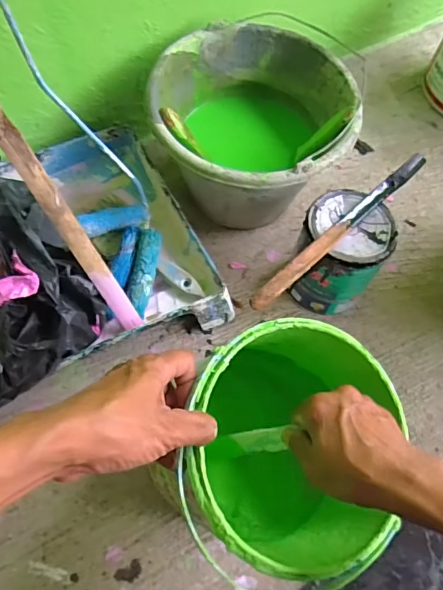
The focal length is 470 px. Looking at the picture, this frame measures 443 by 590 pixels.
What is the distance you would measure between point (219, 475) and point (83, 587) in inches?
6.94

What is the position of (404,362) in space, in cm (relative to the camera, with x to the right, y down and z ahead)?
(23.6, 8.7, 61.0)

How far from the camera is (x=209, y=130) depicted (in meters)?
0.70

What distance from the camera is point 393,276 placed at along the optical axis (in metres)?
0.67

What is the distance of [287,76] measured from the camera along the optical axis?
2.127 ft

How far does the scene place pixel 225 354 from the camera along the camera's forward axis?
0.35m

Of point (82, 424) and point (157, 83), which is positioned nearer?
point (82, 424)

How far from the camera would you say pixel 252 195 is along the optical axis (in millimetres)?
578

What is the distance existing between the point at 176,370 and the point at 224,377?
186 millimetres

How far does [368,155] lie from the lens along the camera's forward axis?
771 millimetres

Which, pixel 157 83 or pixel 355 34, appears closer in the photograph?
pixel 157 83

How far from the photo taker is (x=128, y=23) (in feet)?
1.88

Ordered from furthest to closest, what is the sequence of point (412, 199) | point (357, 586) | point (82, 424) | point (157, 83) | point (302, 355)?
1. point (412, 199)
2. point (157, 83)
3. point (357, 586)
4. point (302, 355)
5. point (82, 424)

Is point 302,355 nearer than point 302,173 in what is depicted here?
Yes

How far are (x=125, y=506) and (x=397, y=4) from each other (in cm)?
90.8

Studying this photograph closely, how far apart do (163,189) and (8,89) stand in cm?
21.4

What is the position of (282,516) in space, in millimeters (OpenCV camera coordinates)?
(59, 216, 460)

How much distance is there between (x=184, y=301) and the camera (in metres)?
0.58

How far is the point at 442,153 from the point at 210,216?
0.42 metres

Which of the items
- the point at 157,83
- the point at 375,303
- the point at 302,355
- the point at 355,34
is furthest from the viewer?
the point at 355,34

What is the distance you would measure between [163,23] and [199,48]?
54 mm

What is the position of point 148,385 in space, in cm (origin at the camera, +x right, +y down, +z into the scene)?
(-4.6, 5.7, 29.5)

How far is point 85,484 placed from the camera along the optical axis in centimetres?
52.6
